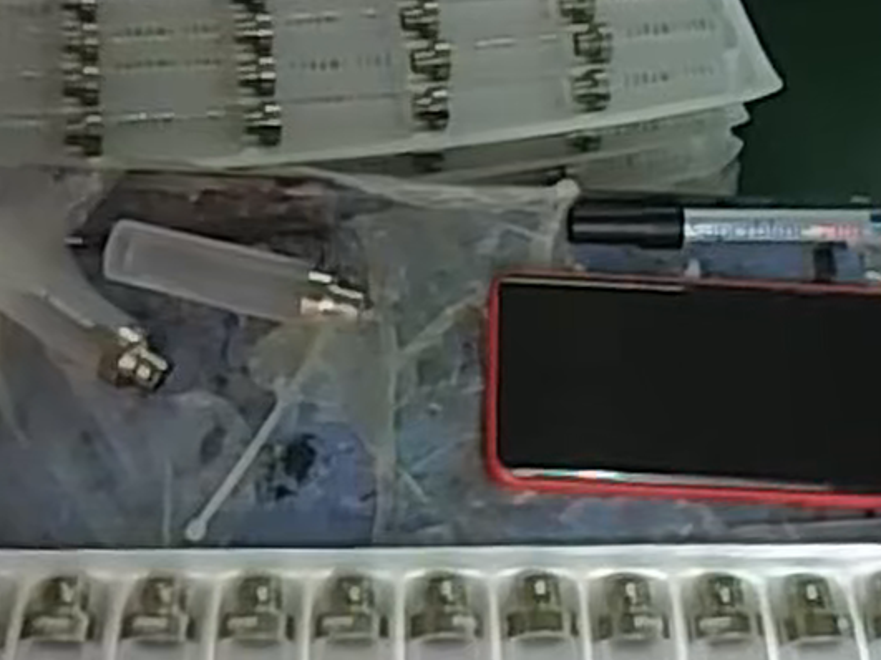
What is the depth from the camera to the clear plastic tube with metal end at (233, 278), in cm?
43.6
